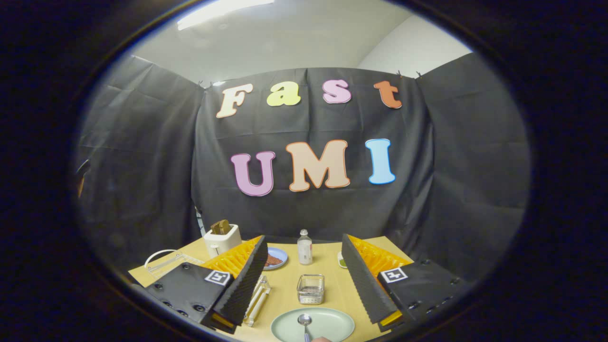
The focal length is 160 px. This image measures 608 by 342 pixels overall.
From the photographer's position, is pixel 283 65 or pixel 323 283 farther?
pixel 283 65

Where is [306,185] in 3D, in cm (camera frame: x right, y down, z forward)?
(-0.3, 5.3, 87.3)

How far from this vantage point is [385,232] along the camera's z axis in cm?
83.0

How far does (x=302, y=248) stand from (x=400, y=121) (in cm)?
103.9

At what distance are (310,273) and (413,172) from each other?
0.865m

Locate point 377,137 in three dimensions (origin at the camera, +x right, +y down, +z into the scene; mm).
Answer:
(439, -284, 862)

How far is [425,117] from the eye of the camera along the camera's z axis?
800mm

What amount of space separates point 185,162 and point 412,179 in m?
1.527

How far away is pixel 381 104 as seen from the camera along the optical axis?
0.858m

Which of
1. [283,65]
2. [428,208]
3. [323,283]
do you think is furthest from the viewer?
[283,65]

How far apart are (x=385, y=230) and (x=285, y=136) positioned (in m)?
0.899

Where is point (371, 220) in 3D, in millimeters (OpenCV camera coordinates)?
(386, 296, 837)

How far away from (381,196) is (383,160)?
0.250m

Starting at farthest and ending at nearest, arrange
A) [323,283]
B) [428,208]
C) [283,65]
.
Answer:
[283,65] → [428,208] → [323,283]

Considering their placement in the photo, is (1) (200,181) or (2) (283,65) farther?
(2) (283,65)

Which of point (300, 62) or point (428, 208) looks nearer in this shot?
point (428, 208)

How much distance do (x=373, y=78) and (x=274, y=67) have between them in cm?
123.4

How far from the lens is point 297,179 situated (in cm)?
87.6

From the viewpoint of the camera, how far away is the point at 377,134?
86.0 cm

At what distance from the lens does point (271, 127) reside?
889 millimetres

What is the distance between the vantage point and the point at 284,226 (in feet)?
2.882

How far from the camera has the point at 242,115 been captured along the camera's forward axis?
0.898 metres

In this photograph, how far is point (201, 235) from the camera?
3.030 ft
